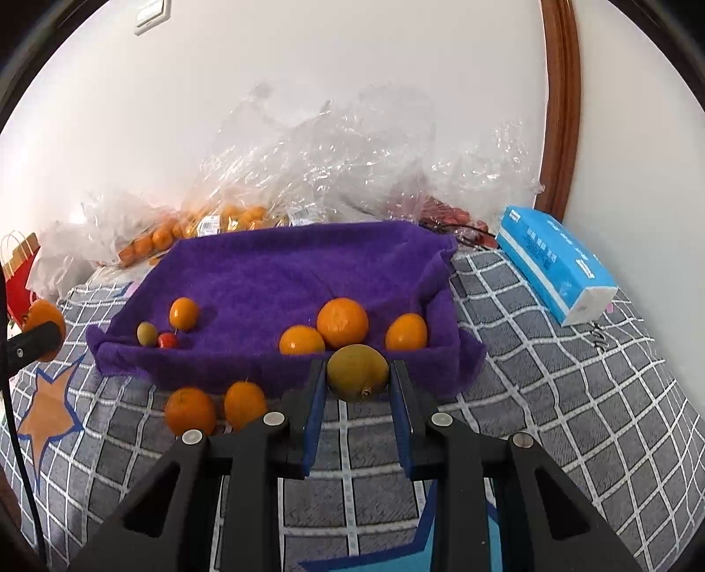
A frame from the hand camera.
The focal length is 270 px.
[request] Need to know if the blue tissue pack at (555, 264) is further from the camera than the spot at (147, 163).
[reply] no
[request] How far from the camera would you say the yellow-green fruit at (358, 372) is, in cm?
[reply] 10.9 cm
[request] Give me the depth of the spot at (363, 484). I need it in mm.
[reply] 138 mm
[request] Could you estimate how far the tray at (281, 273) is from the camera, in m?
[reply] 0.303 m
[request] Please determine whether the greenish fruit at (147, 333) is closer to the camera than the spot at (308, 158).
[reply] yes
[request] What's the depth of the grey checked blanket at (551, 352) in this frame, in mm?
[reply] 195 mm
